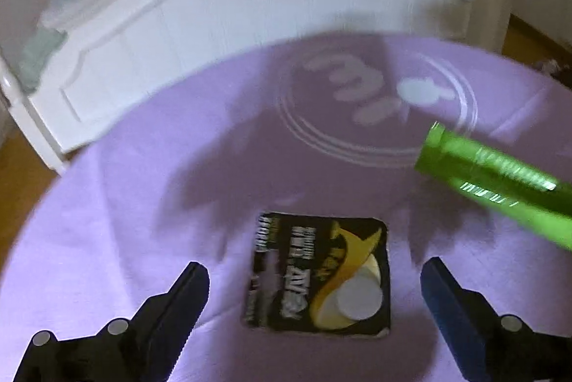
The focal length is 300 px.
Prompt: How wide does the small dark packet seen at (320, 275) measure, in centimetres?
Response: 6.1 centimetres.

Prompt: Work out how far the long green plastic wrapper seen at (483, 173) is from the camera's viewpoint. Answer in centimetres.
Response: 13.1 centimetres.

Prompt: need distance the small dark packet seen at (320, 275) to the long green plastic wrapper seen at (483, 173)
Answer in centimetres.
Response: 9.2 centimetres.

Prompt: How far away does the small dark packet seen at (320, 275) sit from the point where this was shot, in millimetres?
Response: 128 millimetres.

